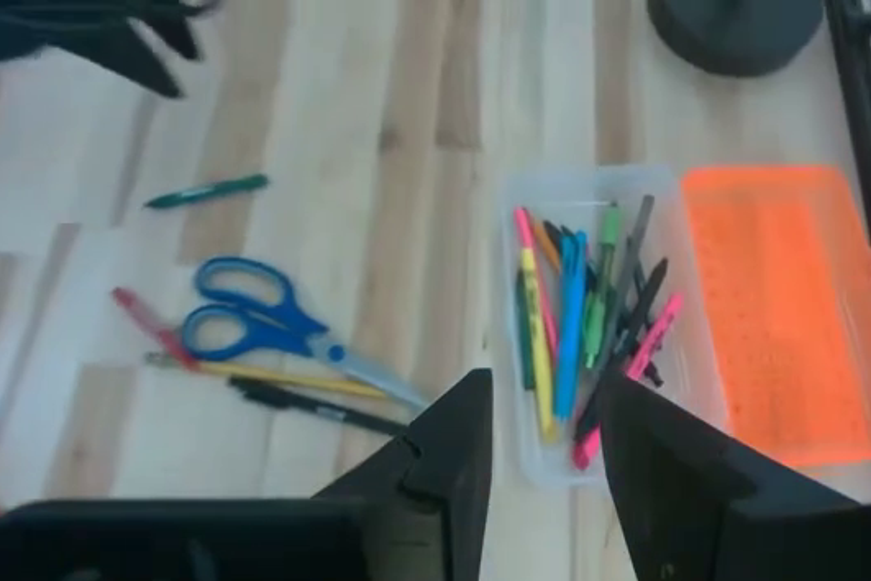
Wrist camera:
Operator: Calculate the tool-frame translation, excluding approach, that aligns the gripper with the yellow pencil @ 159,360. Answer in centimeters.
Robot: 23.8 cm left, then 10.8 cm down
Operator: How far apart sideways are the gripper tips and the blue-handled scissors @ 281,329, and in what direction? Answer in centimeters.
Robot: 15.8 cm left
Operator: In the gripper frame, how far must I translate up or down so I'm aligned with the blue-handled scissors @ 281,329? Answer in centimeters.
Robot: 9.1 cm down
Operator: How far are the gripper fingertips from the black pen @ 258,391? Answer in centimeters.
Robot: roughly 29.9 cm
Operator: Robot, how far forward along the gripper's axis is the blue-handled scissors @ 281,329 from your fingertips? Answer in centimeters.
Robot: roughly 23.8 cm
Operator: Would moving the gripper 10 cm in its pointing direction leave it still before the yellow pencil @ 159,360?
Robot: yes
